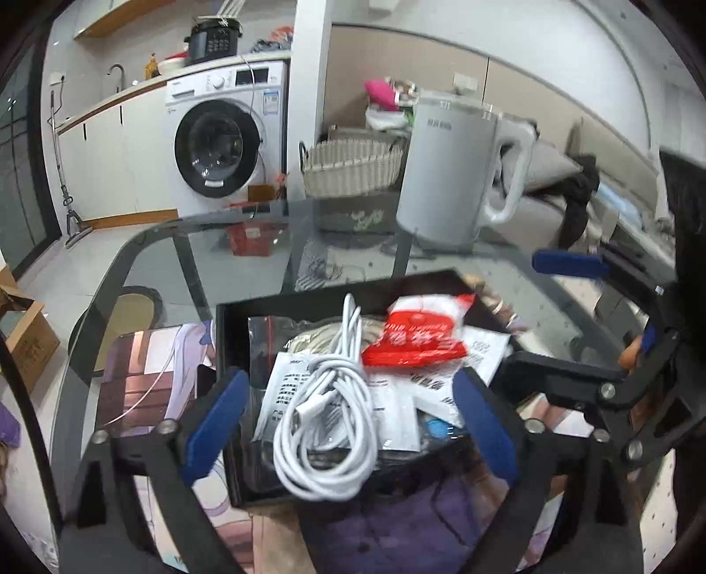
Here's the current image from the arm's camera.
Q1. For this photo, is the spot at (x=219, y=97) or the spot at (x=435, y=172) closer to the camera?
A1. spot at (x=435, y=172)

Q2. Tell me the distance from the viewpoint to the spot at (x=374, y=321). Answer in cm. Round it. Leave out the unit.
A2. 19

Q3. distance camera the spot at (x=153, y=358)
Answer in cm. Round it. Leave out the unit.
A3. 20

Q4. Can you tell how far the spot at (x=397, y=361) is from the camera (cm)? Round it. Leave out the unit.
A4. 15

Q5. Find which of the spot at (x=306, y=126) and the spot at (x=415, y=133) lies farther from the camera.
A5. spot at (x=306, y=126)

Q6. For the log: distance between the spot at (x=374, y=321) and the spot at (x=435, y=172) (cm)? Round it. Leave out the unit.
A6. 27

